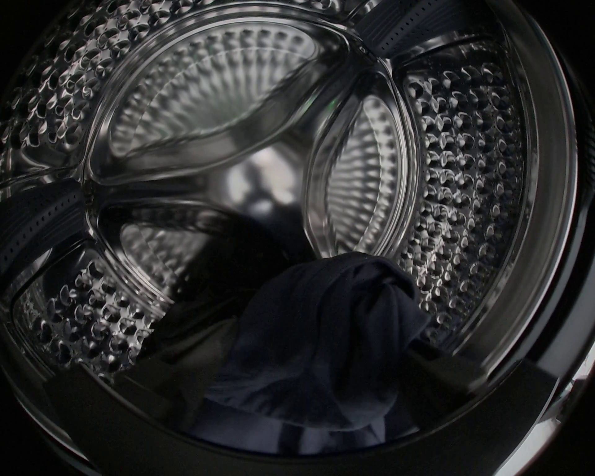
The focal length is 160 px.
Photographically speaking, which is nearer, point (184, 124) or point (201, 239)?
point (184, 124)

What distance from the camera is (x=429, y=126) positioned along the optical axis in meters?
0.16

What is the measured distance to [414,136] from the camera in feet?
0.62

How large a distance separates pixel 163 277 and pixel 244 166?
0.20 meters

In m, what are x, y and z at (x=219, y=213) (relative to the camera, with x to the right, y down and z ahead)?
(-0.085, -0.027, 0.164)

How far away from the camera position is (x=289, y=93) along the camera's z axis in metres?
0.13

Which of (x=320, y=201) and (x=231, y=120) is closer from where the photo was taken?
(x=231, y=120)

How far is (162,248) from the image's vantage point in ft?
0.58

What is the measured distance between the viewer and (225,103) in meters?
0.12

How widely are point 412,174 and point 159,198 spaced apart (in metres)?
0.35

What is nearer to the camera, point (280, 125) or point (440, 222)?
point (280, 125)

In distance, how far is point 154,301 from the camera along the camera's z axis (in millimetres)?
188

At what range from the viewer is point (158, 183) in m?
0.14

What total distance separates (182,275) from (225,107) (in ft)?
0.72

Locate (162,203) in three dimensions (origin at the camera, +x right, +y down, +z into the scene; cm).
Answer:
(-14.9, -3.8, 14.3)

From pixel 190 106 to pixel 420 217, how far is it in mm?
341

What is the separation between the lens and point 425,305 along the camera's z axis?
0.18m

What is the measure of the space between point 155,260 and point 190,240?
7.6 cm

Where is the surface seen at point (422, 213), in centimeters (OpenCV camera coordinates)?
(19.9, -3.9, 21.5)

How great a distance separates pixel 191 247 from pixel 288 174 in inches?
5.89

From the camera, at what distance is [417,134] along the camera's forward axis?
18.5 centimetres
